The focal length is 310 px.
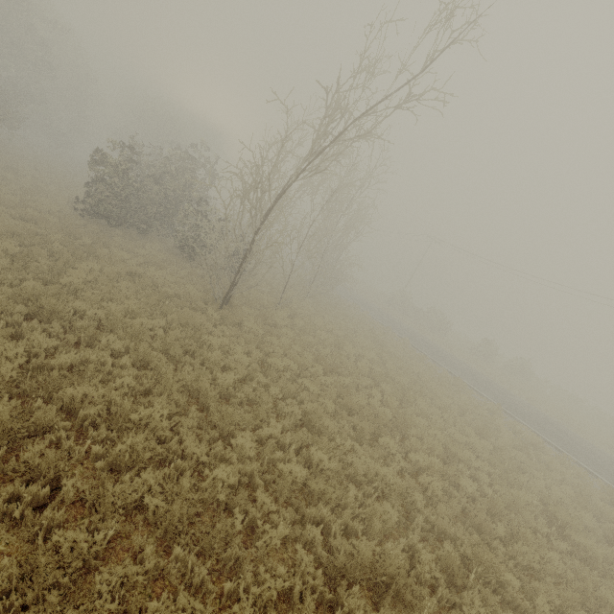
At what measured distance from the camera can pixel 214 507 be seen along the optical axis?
5.00m

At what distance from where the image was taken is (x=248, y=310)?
14633mm

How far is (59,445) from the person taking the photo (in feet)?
16.5

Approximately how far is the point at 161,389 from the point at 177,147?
23709mm

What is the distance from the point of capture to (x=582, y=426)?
2427 cm

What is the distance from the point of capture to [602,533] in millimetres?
9672

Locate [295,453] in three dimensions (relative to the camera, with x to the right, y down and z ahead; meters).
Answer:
(-0.29, 3.48, 7.31)

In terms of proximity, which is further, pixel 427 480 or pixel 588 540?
pixel 588 540

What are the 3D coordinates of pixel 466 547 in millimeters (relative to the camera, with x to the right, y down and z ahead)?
(3431, 5162, 6594)

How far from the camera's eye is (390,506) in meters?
6.95

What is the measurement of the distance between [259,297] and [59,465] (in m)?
13.8

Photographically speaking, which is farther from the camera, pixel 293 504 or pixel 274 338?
pixel 274 338

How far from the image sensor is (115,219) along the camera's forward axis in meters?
17.9

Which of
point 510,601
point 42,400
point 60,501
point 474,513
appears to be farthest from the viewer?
point 474,513

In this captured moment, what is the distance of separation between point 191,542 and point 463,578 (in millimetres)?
4935

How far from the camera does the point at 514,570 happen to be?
6.64 metres

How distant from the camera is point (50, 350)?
6707 mm

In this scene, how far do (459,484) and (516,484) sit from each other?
88.8 inches

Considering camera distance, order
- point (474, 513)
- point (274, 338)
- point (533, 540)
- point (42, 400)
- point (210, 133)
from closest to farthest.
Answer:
point (42, 400) < point (533, 540) < point (474, 513) < point (274, 338) < point (210, 133)

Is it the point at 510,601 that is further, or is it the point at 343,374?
the point at 343,374
